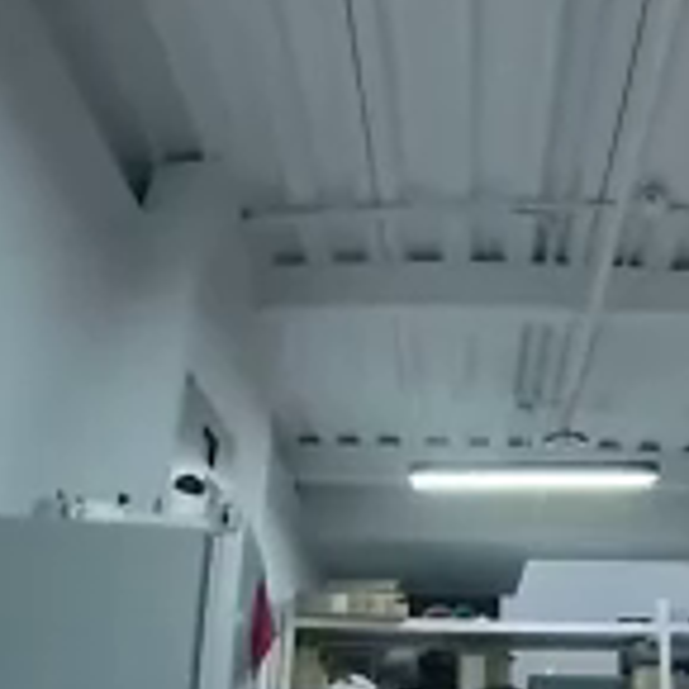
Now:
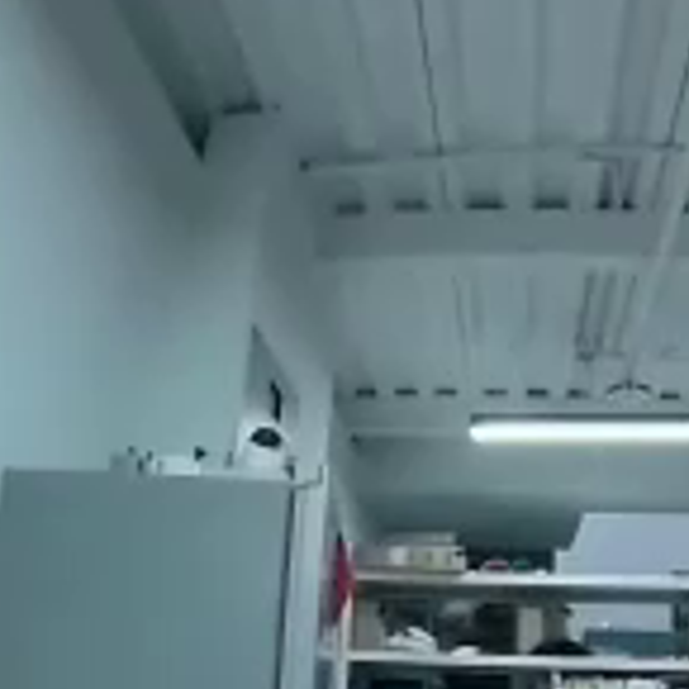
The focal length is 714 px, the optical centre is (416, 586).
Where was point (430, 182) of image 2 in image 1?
[369, 234]
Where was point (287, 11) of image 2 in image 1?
[229, 64]
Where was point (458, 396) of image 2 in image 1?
[400, 445]
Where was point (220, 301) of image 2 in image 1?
[156, 349]
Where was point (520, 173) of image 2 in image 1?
[457, 226]
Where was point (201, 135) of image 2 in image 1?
[142, 184]
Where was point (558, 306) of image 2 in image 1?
[496, 357]
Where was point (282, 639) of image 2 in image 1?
[198, 685]
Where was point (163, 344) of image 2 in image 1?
[97, 391]
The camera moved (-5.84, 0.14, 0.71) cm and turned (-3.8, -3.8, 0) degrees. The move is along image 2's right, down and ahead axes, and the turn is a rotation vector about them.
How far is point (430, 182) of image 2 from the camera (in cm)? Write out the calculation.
Match in image 1: (369, 234)
Lens distortion: too large to triangulate
Estimated depth ~ 230.6 cm
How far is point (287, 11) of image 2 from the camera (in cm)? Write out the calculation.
Match in image 1: (229, 64)
Lens distortion: too large to triangulate
Estimated depth ~ 162.1 cm
